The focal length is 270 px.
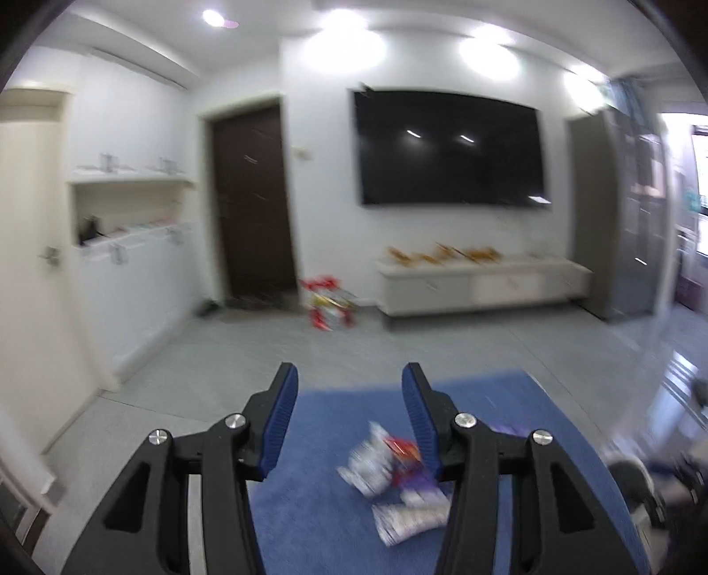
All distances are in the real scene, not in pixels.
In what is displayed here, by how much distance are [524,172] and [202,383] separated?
2689 mm

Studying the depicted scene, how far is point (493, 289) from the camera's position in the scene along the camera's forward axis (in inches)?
68.41

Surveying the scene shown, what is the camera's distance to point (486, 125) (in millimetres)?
1536

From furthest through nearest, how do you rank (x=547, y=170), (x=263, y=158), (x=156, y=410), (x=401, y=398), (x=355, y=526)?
(x=263, y=158) > (x=547, y=170) > (x=156, y=410) > (x=401, y=398) > (x=355, y=526)

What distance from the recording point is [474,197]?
1.740m

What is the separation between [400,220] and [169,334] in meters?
2.087

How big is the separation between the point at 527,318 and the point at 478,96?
175.8 cm

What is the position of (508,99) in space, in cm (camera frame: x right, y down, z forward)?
(129.3, -162.4, 148.5)

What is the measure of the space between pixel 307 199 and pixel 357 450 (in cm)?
178.7

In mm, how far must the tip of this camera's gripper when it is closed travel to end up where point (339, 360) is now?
1468

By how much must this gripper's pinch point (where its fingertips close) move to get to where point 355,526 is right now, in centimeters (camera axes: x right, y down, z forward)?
(0.8, 28.3, 14.9)

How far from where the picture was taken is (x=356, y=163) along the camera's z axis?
1.698 m

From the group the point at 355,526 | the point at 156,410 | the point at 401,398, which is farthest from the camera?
the point at 156,410

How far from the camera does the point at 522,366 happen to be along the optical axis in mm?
1256

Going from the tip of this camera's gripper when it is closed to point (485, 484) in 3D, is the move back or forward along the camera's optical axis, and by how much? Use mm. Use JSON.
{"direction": "back", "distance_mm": 78}

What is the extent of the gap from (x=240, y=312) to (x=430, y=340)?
1741 mm

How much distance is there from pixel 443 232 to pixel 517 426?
5.562 feet

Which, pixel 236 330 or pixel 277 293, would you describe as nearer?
pixel 236 330

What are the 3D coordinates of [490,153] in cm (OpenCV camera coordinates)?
(103.5, -107.0, 161.3)

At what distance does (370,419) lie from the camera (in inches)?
19.20

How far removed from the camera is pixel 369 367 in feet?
4.780

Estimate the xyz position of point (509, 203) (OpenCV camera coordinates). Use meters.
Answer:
(1.215, -0.726, 1.733)

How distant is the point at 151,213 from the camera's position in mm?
1917

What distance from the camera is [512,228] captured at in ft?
6.054

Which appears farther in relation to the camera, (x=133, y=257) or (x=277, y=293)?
(x=277, y=293)

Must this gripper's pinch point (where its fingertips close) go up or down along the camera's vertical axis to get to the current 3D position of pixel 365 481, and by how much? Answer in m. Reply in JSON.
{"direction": "down", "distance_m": 0.229}

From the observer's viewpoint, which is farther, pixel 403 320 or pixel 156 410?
pixel 403 320
